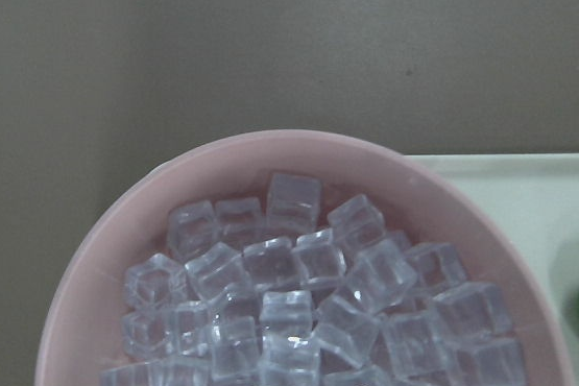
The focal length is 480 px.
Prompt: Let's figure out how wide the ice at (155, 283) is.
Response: A grasp on the ice at (155, 283) requires a jaw opening of about 3 centimeters.

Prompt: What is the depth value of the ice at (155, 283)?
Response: The depth of the ice at (155, 283) is 24 centimeters.

